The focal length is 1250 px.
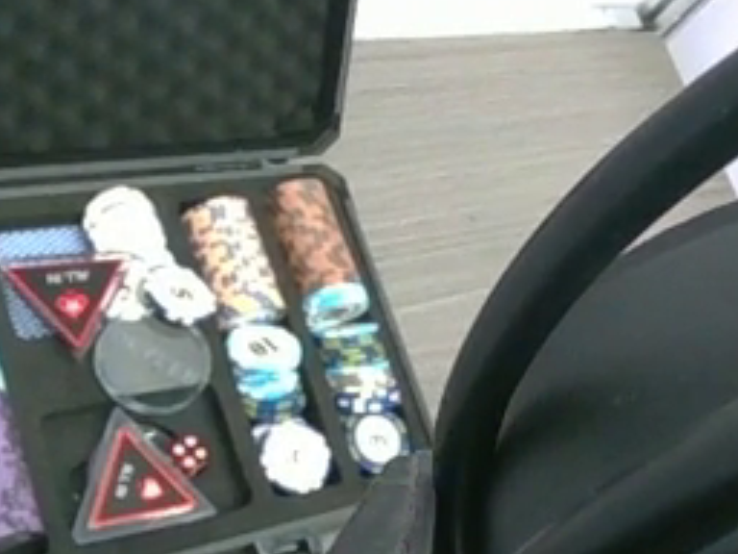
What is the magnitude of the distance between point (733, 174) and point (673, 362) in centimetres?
96.0

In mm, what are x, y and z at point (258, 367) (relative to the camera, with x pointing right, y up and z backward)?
(-58, -49, -670)

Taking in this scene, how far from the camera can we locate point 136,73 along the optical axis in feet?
2.263

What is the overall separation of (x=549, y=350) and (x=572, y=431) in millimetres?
10

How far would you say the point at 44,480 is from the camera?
598 mm

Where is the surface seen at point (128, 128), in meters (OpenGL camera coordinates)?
(-0.129, 0.080, -0.699)

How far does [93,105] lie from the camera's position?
0.683 metres

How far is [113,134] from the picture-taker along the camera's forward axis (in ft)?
2.283

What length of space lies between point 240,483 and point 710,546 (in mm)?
577

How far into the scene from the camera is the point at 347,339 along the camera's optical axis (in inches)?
27.38

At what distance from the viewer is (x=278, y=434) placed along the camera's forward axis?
0.663 m

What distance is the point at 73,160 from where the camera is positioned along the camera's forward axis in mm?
684

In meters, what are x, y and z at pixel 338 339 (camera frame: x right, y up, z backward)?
(-0.015, -0.035, -0.694)

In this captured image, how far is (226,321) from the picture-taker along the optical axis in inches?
26.50

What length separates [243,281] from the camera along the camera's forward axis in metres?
0.680

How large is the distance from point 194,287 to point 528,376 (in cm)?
56.9
